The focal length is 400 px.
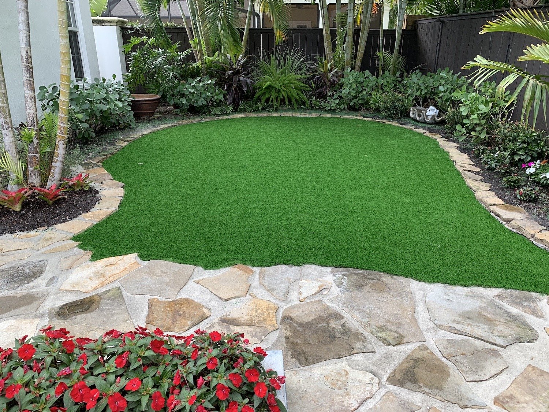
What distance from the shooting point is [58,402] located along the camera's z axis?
1177mm

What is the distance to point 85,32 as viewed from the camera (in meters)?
6.11

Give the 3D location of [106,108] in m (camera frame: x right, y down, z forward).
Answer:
(-2.18, -1.26, 5.21)

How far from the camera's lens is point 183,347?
1.39 metres

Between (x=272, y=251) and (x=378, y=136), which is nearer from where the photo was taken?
(x=272, y=251)

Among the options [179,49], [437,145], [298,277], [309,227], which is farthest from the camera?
[179,49]

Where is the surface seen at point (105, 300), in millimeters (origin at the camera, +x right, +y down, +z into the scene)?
(-939, 522, 2229)

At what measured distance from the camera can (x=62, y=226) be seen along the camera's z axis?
3094mm

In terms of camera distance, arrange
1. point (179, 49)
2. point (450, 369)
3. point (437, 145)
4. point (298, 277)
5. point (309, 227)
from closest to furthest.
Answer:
point (450, 369)
point (298, 277)
point (309, 227)
point (437, 145)
point (179, 49)

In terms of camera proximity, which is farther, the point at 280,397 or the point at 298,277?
the point at 298,277

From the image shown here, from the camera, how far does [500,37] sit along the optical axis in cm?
545

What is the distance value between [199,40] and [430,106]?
417 cm

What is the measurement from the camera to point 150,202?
352cm

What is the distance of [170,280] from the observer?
7.91 feet

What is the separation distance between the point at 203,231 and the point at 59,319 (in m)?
1.17

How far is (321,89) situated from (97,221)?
220 inches

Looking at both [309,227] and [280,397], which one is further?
[309,227]

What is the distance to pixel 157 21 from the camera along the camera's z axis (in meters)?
7.11

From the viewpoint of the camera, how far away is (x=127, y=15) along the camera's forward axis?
12.0 metres

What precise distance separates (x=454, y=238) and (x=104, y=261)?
2.43 metres

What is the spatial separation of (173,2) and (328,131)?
374 cm

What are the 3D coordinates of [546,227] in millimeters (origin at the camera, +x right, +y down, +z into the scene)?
(2042, 159, 3020)

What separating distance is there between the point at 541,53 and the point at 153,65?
5661 millimetres
